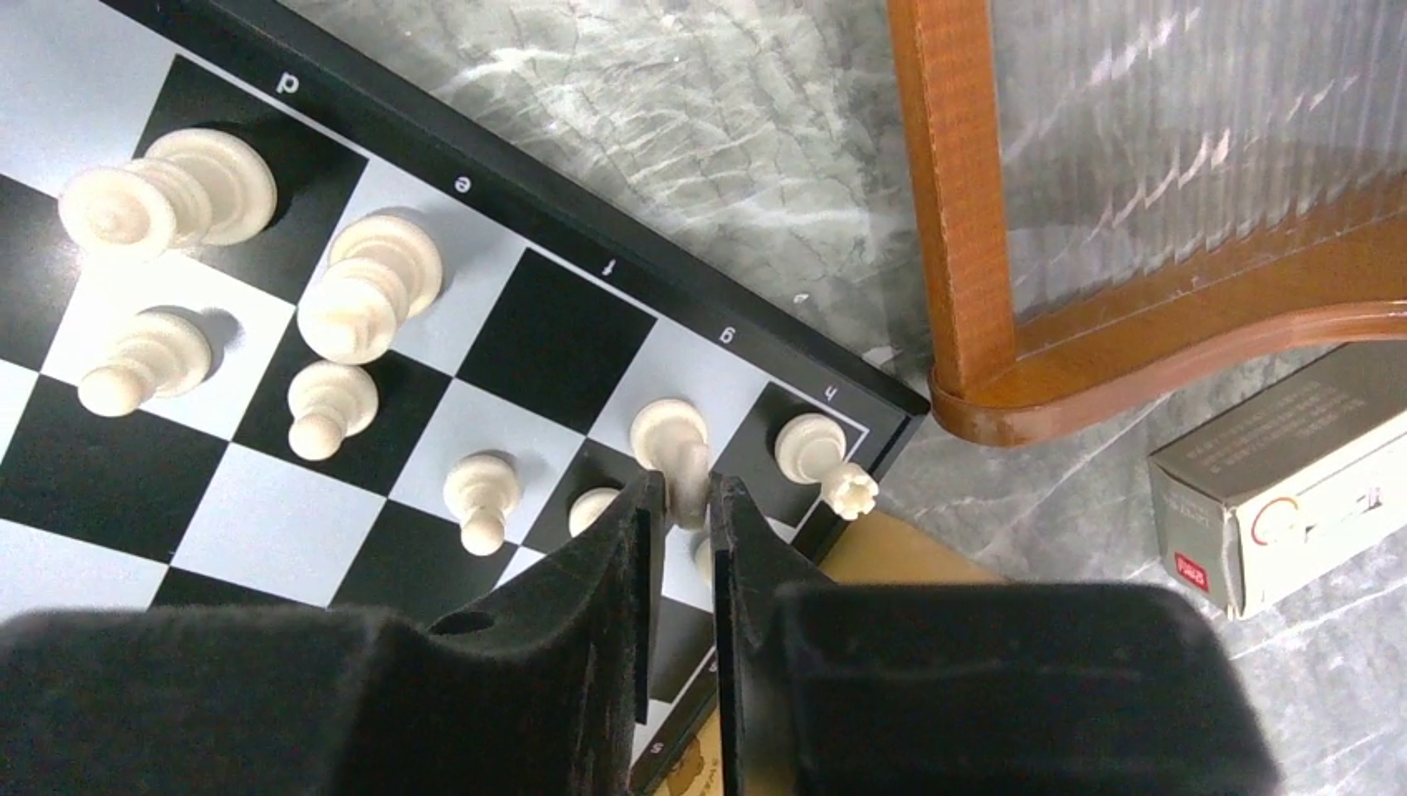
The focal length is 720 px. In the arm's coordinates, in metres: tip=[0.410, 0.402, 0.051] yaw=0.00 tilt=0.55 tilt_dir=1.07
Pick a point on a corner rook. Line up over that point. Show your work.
Corner rook: pixel (823, 456)
Spot straight below the gripper: (680, 468)
Error right in the picture ≈ 0.037 m
Error up in the picture ≈ -0.005 m
Picture right, in the arm's axes = (cos(yaw), sin(yaw)) = (cos(0.00), sin(0.00)) = (1.000, 0.000)
Picture up, in the arm's axes = (-sin(yaw), cos(yaw)) = (0.000, 1.000)
Move = error right × picture right + error up × picture up = 0.037 × (1.000, 0.000) + (-0.005) × (0.000, 1.000) = (0.037, -0.005) m
Goal = tip + move = (0.410, 0.402) + (0.037, -0.005) = (0.447, 0.397) m
Length of the move = √(0.037² + (-0.005)²) = 0.037 m
Already lined up (within 0.02 m)? 0.037 ≥ 0.02, so no
